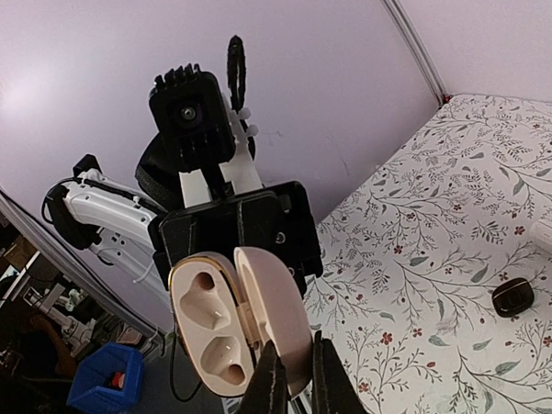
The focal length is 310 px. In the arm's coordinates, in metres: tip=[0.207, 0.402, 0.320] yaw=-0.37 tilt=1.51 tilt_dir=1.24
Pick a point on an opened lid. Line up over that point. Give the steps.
Opened lid: at (271, 318)
Where the gripper would land: (299, 352)
Gap right in the picture ≈ 0.005 m (measured parallel to the ground, though from here the point appears left of the landing spot)
Gap up in the picture ≈ 0.000 m
Picture right, in the arm's axes = (cos(yaw), sin(yaw)) = (cos(-0.37), sin(-0.37)) = (0.932, -0.362)
Picture up, in the arm's axes = (-sin(yaw), cos(yaw)) = (0.362, 0.932)
Move = gap right × picture right + gap up × picture up = 0.005 × (0.932, -0.362) + 0.000 × (0.362, 0.932) = (0.005, -0.002) m
Goal = tip + move = (0.207, 0.402) + (0.005, -0.002) = (0.212, 0.400) m
Distance to move = √(0.005² + (-0.002)²) = 0.005 m
Lined up before moving (within 0.02 m)? 0.005 < 0.02, so yes
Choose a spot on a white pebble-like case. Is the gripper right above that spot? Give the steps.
White pebble-like case: at (551, 235)
Where the gripper would land: (299, 352)
Gap right in the picture ≈ 0.204 m
Gap up in the picture ≈ 0.185 m
Picture right, in the arm's axes = (cos(yaw), sin(yaw)) = (cos(-0.37), sin(-0.37)) = (0.932, -0.362)
Picture up, in the arm's axes = (-sin(yaw), cos(yaw)) = (0.362, 0.932)
Move = gap right × picture right + gap up × picture up = 0.204 × (0.932, -0.362) + 0.185 × (0.362, 0.932) = (0.257, 0.099) m
Goal = tip + move = (0.207, 0.402) + (0.257, 0.099) = (0.464, 0.501) m
Distance to move = √(0.257² + 0.099²) = 0.275 m
Lined up (within 0.02 m)? 0.275 ≥ 0.02, so no
